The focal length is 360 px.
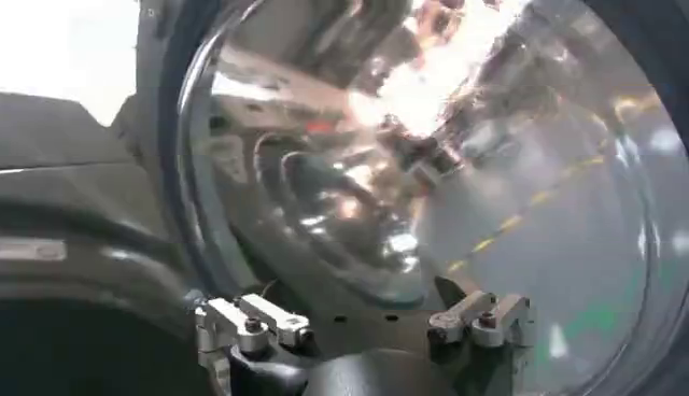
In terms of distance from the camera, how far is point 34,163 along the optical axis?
0.418 m

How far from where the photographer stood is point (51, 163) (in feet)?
1.422

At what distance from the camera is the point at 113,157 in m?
0.503

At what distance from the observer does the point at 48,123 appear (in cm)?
46.1
